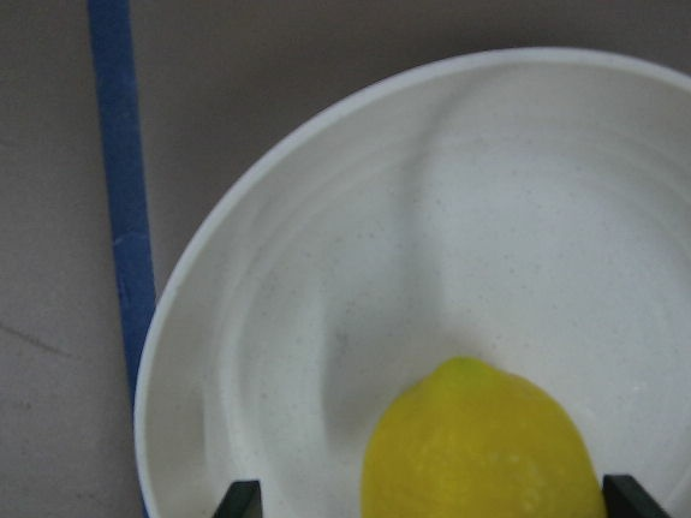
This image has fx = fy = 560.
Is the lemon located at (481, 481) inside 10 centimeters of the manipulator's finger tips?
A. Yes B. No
A
